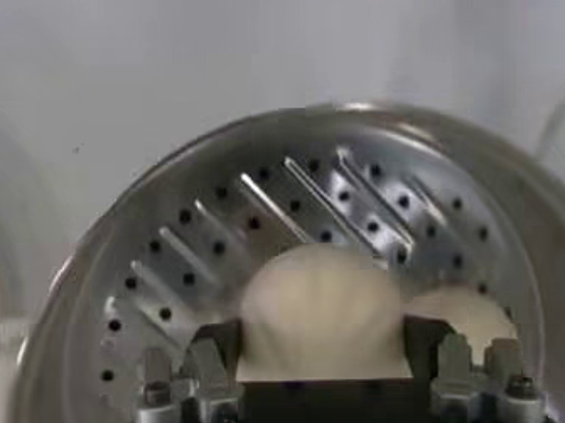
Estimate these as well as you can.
### How much distance lies between the spot at (x=495, y=5) and the spot at (x=360, y=231), point to point? Measure in inches. Just the number.
10.5

### Could you estimate how far the spot at (x=319, y=100) is from the camera? Measure in inches. Just the number.
17.6

### how far is it the spot at (x=505, y=88) to the spot at (x=540, y=58)
Measure in inches. Just the number.
1.6

### how far away is the spot at (x=360, y=231) from the camera in this shot
Measure in inches. Just the number.
12.4

### Quick one: depth of the spot at (x=505, y=88)? Measure in inches. Just the number.
18.4

### Which has the lower depth value, the spot at (x=12, y=142) or the spot at (x=235, y=226)?
spot at (x=235, y=226)

### Camera-to-spot at (x=540, y=58) range? Measure in inches. Just the number.
18.4

### Guess how far the spot at (x=495, y=5) is from the lens. Measure in inches. Just the number.
17.9

